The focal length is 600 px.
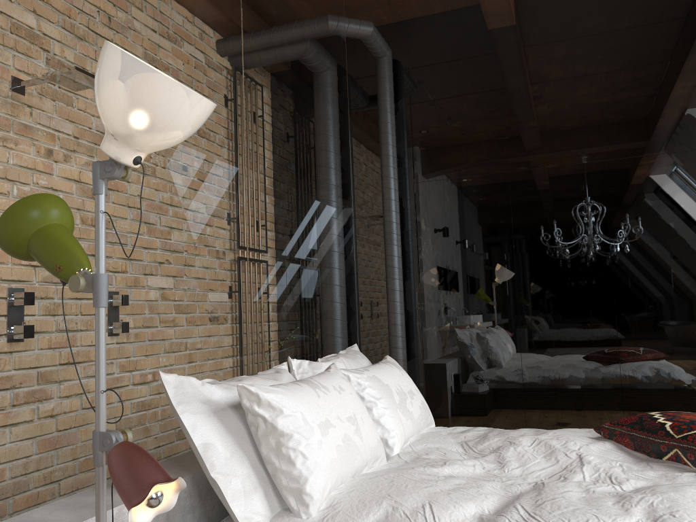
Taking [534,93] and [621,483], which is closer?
[621,483]

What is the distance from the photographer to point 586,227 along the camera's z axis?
14.3ft

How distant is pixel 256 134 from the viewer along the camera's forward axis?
9.31ft

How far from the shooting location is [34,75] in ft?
5.43

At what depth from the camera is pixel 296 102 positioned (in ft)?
10.8

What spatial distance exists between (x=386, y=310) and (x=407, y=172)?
1.12 meters

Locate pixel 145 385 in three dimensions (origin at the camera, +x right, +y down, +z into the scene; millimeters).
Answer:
(-669, 411, 1987)

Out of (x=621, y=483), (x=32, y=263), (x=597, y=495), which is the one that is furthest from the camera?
(x=621, y=483)

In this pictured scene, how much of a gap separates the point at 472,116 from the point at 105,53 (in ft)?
12.6

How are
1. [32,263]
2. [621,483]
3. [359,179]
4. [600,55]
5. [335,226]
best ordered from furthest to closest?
1. [359,179]
2. [600,55]
3. [335,226]
4. [621,483]
5. [32,263]

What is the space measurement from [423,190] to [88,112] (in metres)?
3.27

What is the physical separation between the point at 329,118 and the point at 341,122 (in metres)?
0.21

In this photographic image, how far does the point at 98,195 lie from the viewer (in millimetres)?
1356

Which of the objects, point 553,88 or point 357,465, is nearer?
point 357,465

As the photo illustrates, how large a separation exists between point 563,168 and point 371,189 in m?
1.49

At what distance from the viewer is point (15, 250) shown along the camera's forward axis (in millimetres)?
1396

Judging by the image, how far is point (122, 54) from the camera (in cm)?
121

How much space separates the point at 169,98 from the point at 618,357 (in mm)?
3875

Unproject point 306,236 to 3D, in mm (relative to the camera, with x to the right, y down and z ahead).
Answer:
(-225, -136, 3299)

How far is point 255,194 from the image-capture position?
2783 millimetres

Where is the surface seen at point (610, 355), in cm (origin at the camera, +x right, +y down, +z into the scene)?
(184, 66, 424)

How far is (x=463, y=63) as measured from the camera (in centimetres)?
476

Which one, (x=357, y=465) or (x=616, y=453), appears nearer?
(x=357, y=465)
